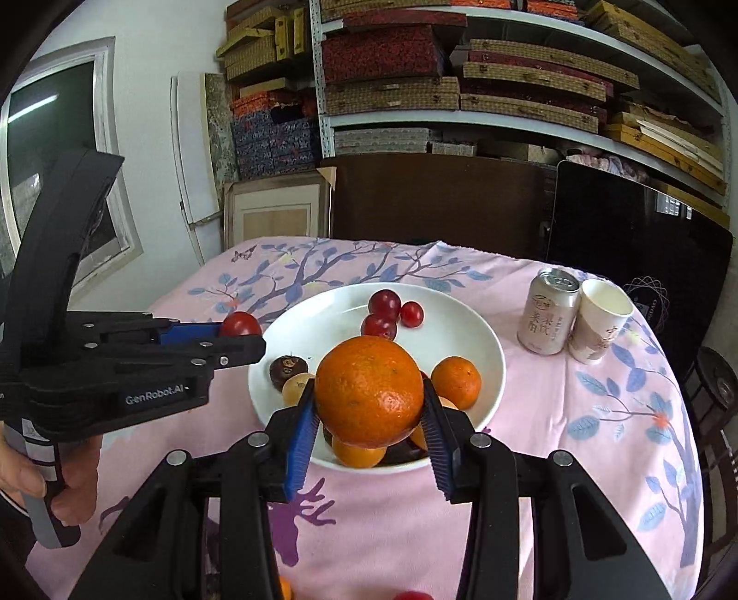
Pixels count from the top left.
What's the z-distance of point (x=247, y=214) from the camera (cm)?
125.3
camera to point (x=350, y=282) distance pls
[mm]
454
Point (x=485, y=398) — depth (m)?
0.229
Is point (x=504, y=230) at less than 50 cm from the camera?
no
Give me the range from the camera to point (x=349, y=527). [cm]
16.9
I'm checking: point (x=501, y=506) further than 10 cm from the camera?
no
